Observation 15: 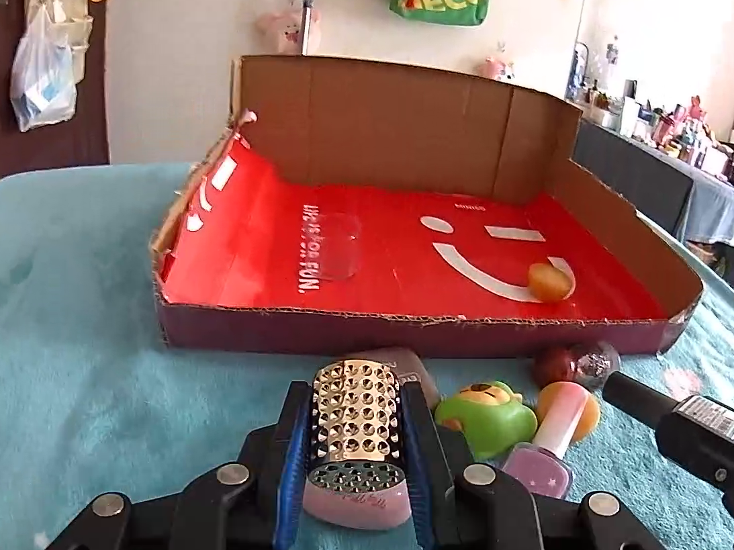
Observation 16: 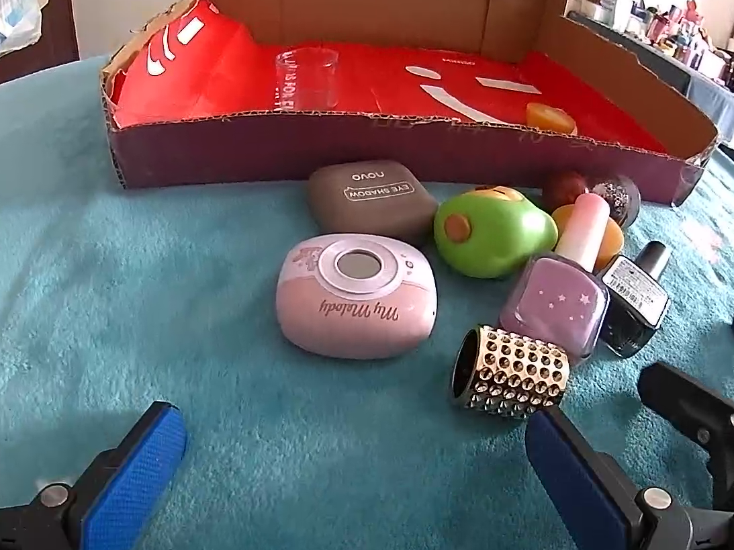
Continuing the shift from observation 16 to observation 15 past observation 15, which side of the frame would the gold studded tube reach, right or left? left
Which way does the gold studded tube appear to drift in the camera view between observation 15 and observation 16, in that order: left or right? right
